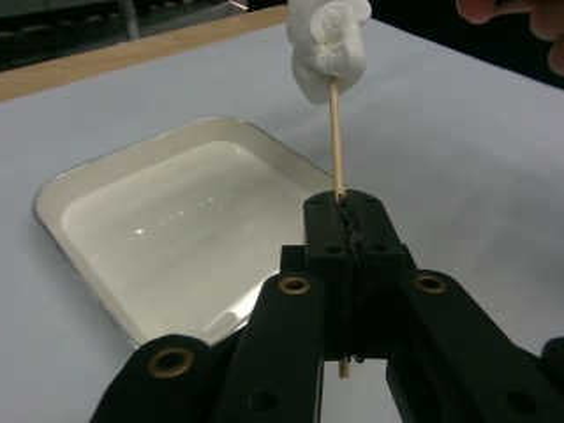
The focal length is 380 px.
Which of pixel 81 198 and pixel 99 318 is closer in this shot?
pixel 99 318

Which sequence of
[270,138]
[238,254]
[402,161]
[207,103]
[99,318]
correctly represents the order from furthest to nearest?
[207,103], [402,161], [270,138], [238,254], [99,318]

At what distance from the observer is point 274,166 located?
0.912 ft

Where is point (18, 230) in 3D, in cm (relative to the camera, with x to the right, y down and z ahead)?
(-15.3, 1.1, 23.1)

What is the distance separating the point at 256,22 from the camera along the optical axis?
1.754ft

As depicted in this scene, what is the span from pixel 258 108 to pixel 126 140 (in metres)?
0.115

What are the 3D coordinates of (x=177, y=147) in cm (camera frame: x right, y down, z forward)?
(-7.6, -4.7, 28.2)

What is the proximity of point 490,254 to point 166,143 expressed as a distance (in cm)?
23.2

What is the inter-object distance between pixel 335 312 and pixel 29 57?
2.000 metres

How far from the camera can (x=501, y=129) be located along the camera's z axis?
350 millimetres

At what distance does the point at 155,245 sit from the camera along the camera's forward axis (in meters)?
0.225

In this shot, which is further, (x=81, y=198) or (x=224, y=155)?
(x=224, y=155)

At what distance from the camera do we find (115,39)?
1816mm

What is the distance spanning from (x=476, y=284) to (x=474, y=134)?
17.5 cm

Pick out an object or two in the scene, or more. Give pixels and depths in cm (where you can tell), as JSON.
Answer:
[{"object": "white tray", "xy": [148, 230], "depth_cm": 23.3}, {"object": "thin wooden skewer", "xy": [335, 150]}, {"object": "white marshmallow", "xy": [328, 44], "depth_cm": 10.1}]

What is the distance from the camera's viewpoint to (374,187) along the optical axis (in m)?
0.278

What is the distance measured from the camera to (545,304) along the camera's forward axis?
0.701ft

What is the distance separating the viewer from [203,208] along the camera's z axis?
24.9cm
